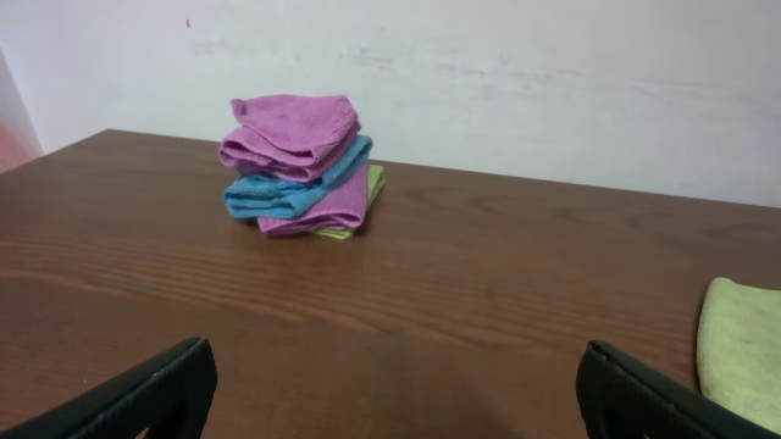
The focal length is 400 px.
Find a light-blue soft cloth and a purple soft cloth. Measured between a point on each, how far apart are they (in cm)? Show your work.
Light-blue soft cloth: pixel (264, 195), depth ≈ 40.5 cm
Purple soft cloth: pixel (337, 212), depth ≈ 40.8 cm
Offset in the image plane ≈ 7.7 cm
Depth offset = 40.8 - 40.5 = 0.3 cm
Straight-line distance = √(offset in the image plane² + depth offset²) = √(7.7² + 0.3²) = 7.7 cm
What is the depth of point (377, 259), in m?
0.410
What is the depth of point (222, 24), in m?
0.604
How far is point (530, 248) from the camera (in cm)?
44.7
